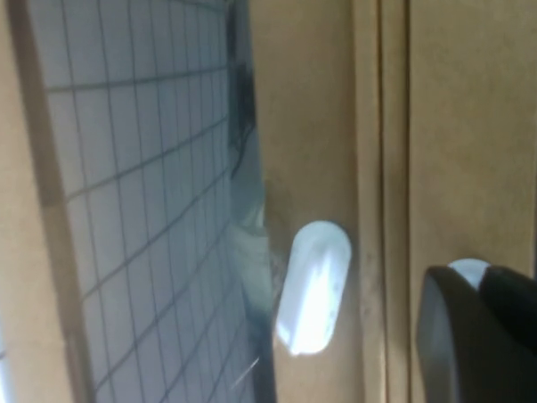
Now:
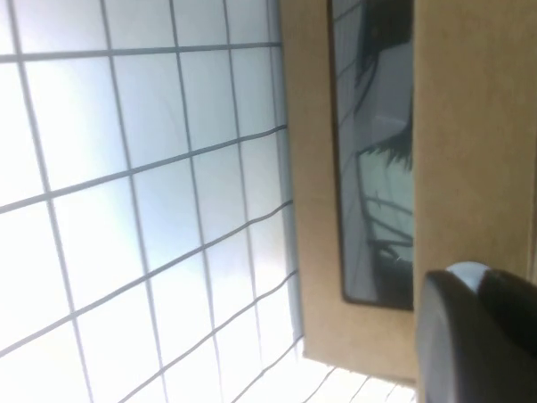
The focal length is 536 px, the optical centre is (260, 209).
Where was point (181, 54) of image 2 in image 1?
out of view
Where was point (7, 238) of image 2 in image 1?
out of view
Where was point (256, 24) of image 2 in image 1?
out of view
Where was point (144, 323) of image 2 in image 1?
out of view
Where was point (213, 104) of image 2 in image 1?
out of view
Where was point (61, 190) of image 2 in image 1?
out of view
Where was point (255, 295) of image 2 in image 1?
out of view
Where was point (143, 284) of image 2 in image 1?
out of view
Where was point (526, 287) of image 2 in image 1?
on the gripper
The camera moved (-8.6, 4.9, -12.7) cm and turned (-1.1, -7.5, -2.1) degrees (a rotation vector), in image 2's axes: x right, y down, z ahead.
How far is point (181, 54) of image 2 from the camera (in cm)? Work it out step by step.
Same point in image 1: out of view, so can't triangulate
Estimated depth ≈ 25.5 cm
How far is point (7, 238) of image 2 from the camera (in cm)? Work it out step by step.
Same point in image 1: out of view, so can't triangulate
Estimated depth ≈ 18.9 cm
